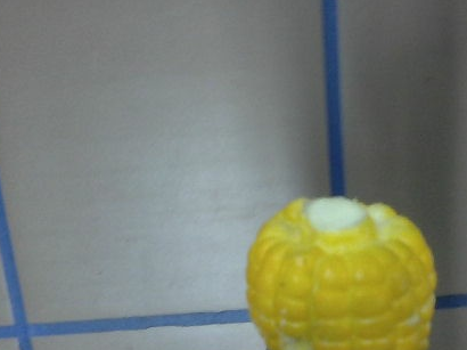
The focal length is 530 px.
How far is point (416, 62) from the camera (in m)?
0.328
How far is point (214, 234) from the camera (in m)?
0.358
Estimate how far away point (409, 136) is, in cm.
33.8
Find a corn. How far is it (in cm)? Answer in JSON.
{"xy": [342, 278], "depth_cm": 13.7}
